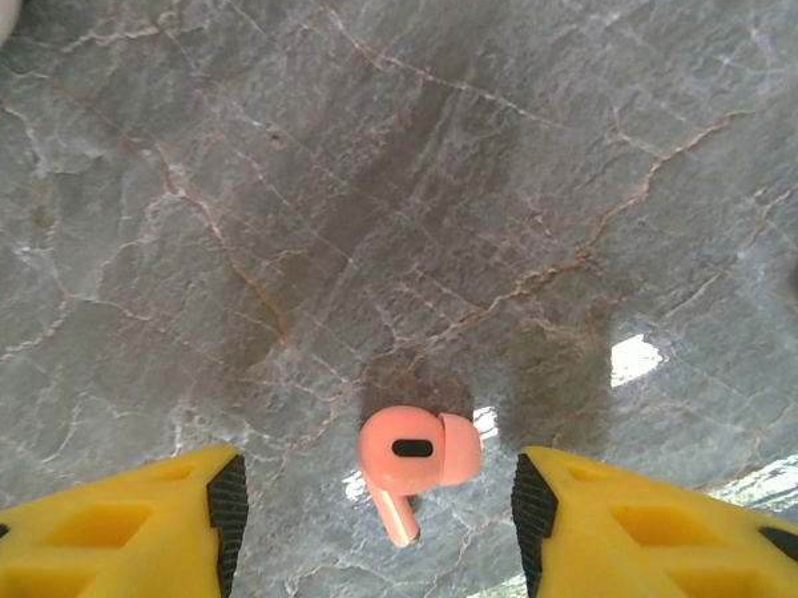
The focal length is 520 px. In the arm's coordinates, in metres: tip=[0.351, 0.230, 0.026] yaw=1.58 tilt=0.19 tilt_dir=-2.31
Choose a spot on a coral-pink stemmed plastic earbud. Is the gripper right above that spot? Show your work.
Coral-pink stemmed plastic earbud: pixel (415, 451)
Spot straight below the gripper: (379, 470)
Offset right in the picture ≈ 0.006 m
Offset up in the picture ≈ 0.007 m
Picture right, in the arm's axes = (cos(yaw), sin(yaw)) = (cos(1.58), sin(1.58)) = (-0.009, 1.000)
Picture up, in the arm's axes = (-sin(yaw), cos(yaw)) = (-1.000, -0.009)
Move = offset right × picture right + offset up × picture up = 0.006 × (-0.009, 1.000) + 0.007 × (-1.000, -0.009) = (-0.007, 0.006) m
Target = tip + move = (0.351, 0.230) + (-0.007, 0.006) = (0.344, 0.236) m
Distance to move = √((-0.007)² + 0.006²) = 0.009 m
Lined up (within 0.02 m)? 0.009 < 0.02, so yes
